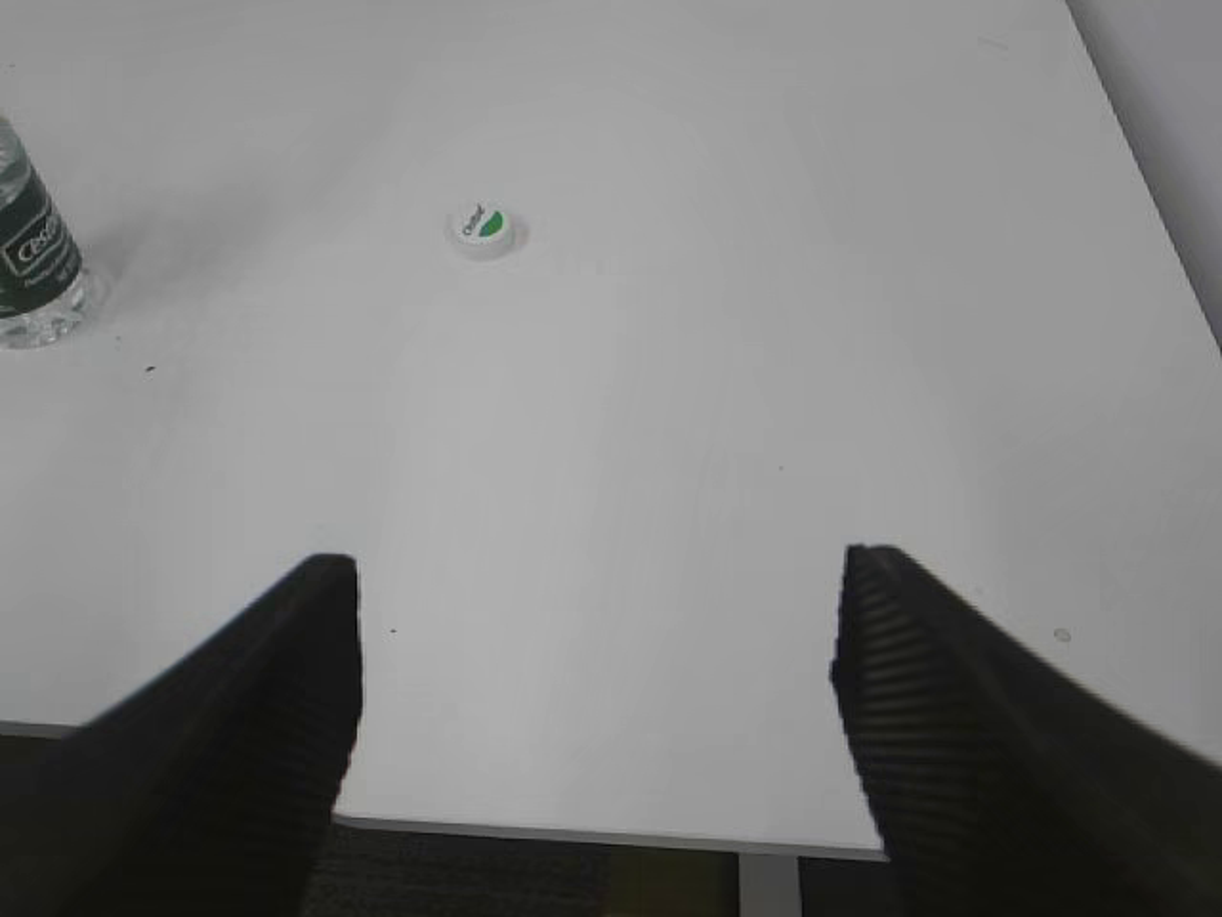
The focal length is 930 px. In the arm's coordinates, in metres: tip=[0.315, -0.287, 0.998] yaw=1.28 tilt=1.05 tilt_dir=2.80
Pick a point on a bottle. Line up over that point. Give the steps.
Bottle: at (44, 277)
Where the gripper would land: (542, 914)
Offset right in the picture ~ -0.223 m
Offset up in the picture ~ 0.249 m
Picture right, in the arm's axes = (cos(yaw), sin(yaw)) = (cos(1.28), sin(1.28)) = (0.287, 0.958)
Picture up, in the arm's axes = (-sin(yaw), cos(yaw)) = (-0.958, 0.287)
Move = offset right * picture right + offset up * picture up = -0.223 * (0.287, 0.958) + 0.249 * (-0.958, 0.287) = (-0.303, -0.142) m
Target = tip + move = (0.315, -0.287) + (-0.303, -0.142) = (0.012, -0.429) m
Length of the move = sqrt((-0.303)**2 + (-0.142)**2) = 0.335 m
Lined up before moving (within 0.02 m)? 0.335 >= 0.02, so no
